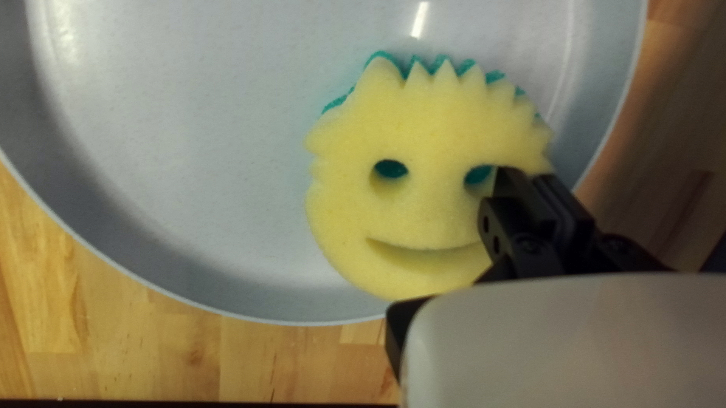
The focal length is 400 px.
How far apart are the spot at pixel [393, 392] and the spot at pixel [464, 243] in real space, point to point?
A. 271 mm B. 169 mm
B.
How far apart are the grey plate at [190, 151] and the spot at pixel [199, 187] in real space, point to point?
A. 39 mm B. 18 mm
B.
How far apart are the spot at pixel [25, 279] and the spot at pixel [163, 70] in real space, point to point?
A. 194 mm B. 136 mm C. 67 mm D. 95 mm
B.
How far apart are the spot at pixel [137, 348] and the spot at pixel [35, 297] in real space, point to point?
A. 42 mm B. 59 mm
B.
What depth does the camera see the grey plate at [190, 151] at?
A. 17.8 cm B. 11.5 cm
A.
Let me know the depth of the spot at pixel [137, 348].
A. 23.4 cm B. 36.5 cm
A.
